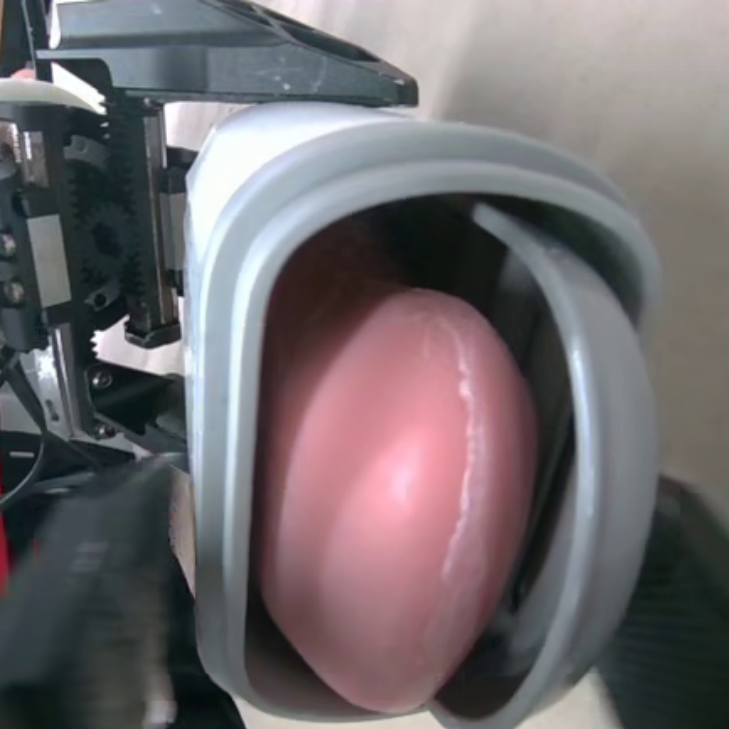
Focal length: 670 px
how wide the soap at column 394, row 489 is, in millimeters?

I'd say 26 mm.

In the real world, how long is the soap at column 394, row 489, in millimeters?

Looks like 44 mm.

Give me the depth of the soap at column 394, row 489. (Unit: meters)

About 0.061 m.

